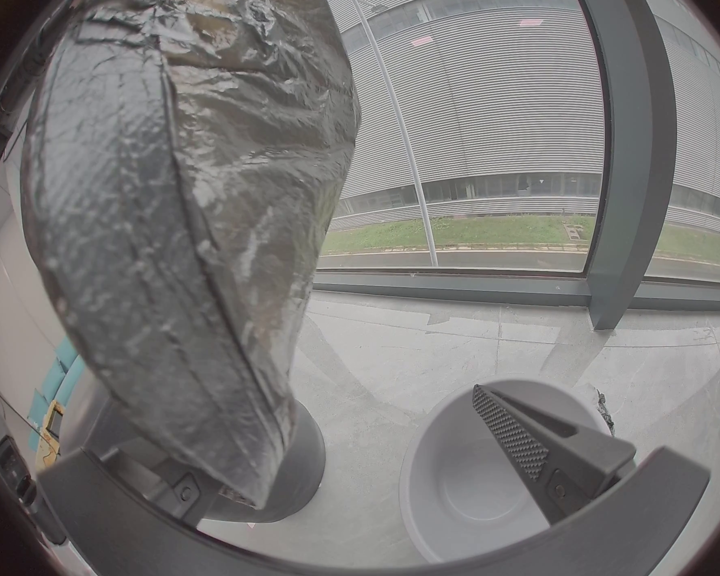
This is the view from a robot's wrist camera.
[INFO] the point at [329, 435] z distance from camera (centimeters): 45.2
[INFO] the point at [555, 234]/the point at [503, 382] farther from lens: point at [555, 234]
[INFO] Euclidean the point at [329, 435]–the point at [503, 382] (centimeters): 42.6
